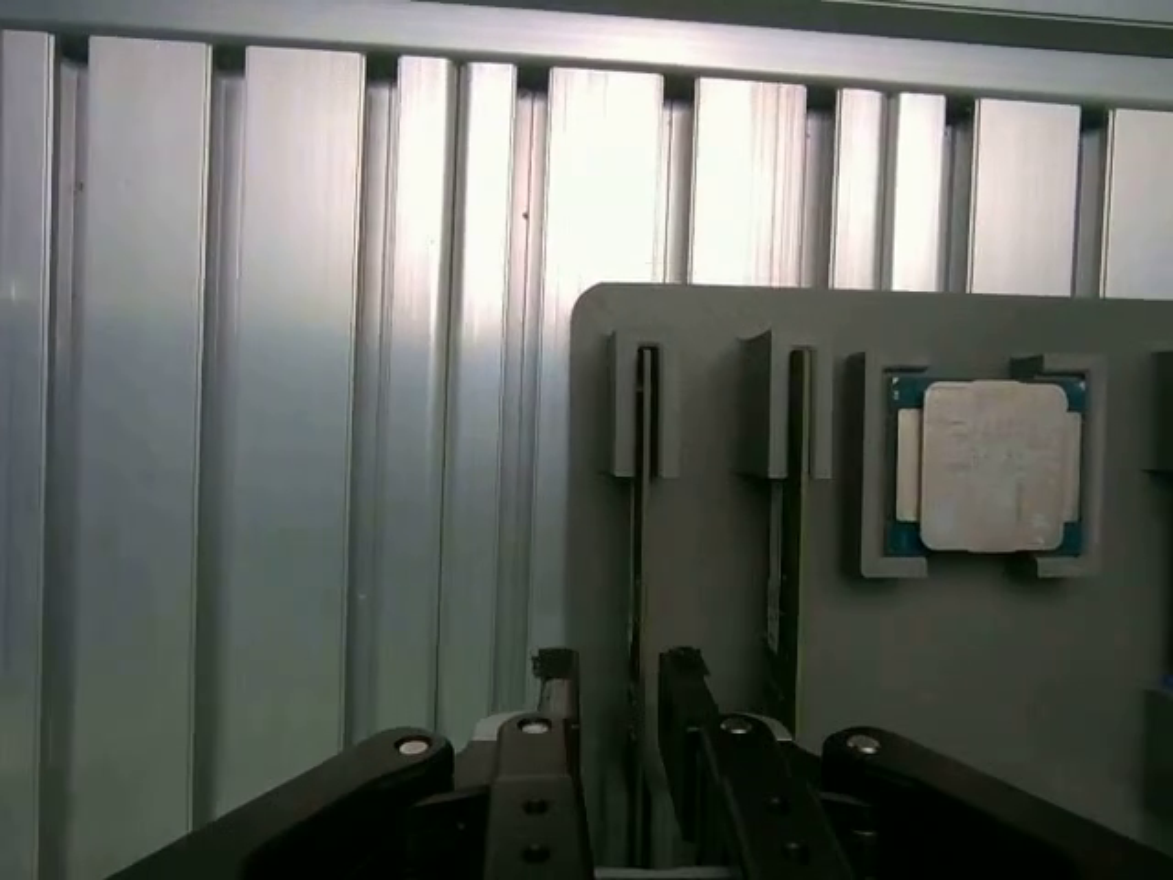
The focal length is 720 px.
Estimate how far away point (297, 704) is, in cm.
19.0
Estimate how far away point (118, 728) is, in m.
0.187
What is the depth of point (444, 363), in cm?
19.3
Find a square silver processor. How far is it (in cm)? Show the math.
Pixel: (996, 439)
Edge pixels: (997, 382), (997, 552)
Apparent span = 552 - 382 = 170 px
Real span: about 4.3 cm
Depth = focal length * real span / apparent span = 720 * 4.3 / 170 = 18.2 cm
